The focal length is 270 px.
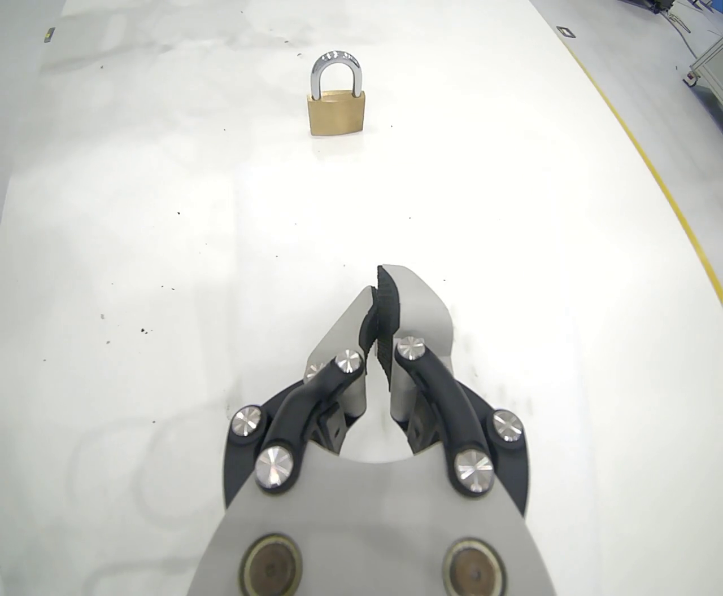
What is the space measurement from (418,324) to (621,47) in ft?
10.458

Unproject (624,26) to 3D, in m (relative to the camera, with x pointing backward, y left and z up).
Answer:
(-2.022, -2.209, 2.232)

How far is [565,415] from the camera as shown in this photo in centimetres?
17.4

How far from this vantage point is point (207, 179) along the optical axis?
0.203m

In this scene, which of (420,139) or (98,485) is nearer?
(98,485)

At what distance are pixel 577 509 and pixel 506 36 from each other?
19.18 inches

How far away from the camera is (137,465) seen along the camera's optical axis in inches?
5.48

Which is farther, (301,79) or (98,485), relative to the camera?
(301,79)

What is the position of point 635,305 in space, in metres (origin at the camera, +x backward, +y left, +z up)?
(-0.211, -0.219, -0.017)

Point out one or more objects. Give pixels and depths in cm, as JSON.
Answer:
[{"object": "padlock", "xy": [337, 109], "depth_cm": 20.8}]

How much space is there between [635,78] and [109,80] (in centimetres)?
287.7

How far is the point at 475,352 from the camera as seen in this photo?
181mm

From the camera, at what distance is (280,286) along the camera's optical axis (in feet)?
0.595

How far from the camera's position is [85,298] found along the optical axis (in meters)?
0.165

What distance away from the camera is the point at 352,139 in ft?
0.761

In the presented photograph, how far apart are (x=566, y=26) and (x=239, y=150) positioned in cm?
285.9

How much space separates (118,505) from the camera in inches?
5.18
